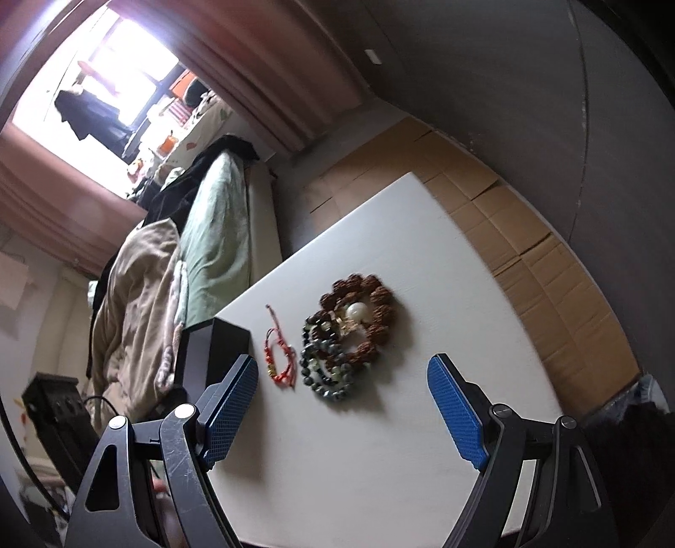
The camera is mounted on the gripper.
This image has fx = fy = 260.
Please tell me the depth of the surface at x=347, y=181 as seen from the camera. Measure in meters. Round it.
1.10 m

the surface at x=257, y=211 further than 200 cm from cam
no

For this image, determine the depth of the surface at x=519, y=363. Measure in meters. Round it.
0.15 m

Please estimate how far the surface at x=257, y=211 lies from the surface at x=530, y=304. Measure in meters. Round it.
0.99 m

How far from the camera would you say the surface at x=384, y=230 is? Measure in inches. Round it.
11 in

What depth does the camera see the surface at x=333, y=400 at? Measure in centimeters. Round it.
23 cm

